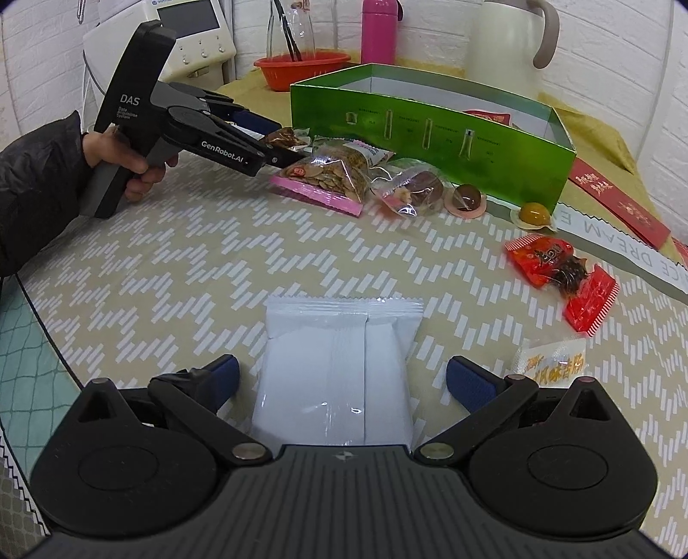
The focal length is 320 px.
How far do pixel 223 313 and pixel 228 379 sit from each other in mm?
66

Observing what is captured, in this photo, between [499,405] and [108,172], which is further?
[108,172]

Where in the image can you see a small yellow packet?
(554,358)

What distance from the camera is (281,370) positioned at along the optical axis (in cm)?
13.5

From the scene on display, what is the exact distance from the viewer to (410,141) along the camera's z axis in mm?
270

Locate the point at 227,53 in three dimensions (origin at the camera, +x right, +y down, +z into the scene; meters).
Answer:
(-0.294, -0.556, 0.609)

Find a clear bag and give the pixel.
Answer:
(413, 189)

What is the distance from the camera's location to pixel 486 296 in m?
0.186

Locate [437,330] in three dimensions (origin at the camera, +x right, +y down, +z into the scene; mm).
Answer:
(50, 29, 170)

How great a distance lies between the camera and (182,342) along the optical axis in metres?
0.161

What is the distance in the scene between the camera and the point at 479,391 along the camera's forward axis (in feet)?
0.347

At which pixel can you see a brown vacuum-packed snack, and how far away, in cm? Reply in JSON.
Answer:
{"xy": [287, 138], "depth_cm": 28.2}

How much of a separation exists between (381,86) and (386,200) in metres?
0.315

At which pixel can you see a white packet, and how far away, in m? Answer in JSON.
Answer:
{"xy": [340, 373], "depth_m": 0.133}

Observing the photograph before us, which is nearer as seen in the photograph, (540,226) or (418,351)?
(418,351)

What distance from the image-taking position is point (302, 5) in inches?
16.63

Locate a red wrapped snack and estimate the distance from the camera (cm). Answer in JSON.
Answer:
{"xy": [563, 274], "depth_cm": 18.3}

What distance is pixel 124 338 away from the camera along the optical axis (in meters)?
0.160

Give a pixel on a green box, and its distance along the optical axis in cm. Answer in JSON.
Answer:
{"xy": [434, 133], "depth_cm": 25.3}

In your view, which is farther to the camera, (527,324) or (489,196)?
(489,196)

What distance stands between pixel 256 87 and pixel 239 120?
352mm

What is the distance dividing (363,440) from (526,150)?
0.246 meters

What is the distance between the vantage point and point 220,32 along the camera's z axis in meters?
0.569
